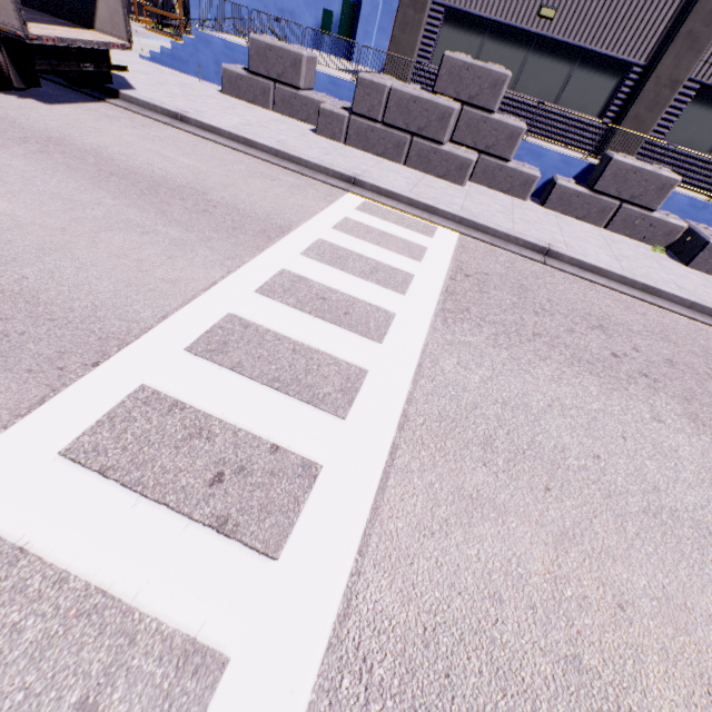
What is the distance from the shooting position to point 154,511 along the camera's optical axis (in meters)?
2.60

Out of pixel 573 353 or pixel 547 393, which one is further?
pixel 573 353

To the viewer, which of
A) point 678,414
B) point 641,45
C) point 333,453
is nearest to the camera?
point 333,453

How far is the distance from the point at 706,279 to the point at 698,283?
2.63 feet

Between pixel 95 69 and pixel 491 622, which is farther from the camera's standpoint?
pixel 95 69

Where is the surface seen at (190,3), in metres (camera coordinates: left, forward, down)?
(9.32, 20.08, -19.86)

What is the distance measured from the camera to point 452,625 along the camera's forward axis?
251cm

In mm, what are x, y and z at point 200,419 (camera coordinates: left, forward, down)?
(1407, 3229, 580)

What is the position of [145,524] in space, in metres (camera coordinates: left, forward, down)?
(1.49, 2.52, 1.19)

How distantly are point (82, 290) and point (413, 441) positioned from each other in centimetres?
407

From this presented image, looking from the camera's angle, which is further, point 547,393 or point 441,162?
point 441,162

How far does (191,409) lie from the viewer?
3281 millimetres

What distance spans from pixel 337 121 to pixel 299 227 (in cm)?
632

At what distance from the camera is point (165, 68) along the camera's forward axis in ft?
43.6

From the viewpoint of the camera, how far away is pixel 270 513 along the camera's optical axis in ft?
9.11

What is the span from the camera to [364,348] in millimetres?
4512

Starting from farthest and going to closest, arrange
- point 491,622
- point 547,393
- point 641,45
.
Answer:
point 641,45 → point 547,393 → point 491,622

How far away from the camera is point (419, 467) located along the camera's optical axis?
11.2ft

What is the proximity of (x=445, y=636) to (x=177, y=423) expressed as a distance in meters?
2.67

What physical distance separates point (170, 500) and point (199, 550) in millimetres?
449

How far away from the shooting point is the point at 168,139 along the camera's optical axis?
8469 millimetres

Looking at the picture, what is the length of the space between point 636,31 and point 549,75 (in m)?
2.27

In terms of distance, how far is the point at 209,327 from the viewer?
4129 mm
